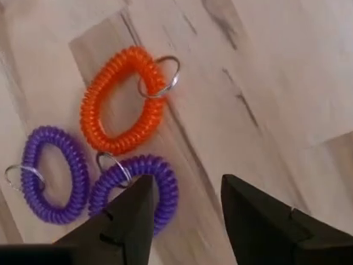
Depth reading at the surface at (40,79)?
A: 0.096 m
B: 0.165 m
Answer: B
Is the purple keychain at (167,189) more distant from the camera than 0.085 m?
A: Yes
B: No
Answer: A
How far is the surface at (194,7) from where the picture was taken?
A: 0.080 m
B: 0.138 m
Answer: B
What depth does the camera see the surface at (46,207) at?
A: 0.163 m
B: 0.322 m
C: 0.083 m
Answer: A
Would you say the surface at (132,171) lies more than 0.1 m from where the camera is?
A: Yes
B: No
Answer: A
